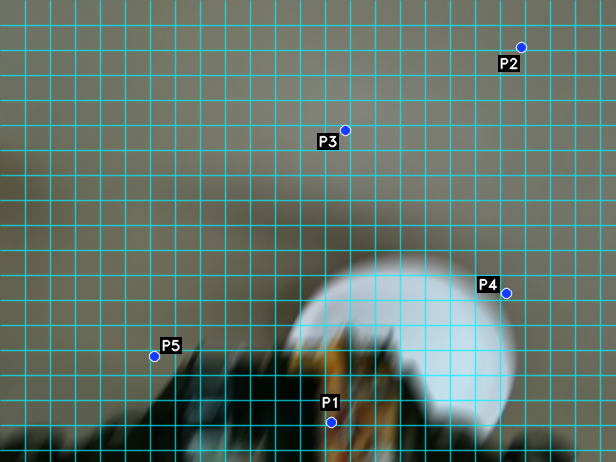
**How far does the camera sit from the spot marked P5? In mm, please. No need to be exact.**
390

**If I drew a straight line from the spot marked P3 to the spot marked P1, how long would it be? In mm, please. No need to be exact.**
257

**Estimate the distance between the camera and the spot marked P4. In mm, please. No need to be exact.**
352

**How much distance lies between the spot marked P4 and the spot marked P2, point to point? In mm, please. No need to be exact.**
195

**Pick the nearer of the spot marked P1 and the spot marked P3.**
spot marked P1

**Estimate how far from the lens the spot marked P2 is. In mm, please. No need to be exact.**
323

